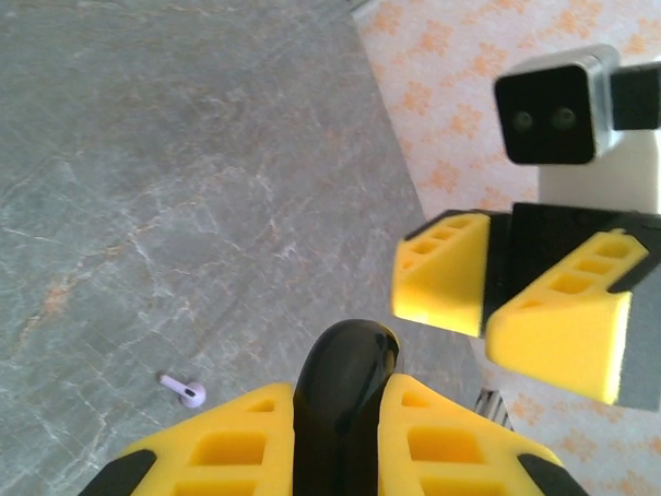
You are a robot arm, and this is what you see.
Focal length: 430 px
> how far away is the surface at 387,231 from the camera in this shot
Use centimeters. A rough figure will do.
~58 cm
> Say whether the surface at 198,116 sits closer to the lens than the surface at 535,255 does. True or false?
false
> closest to cam between the surface at 263,126 and the surface at 506,99?
the surface at 506,99
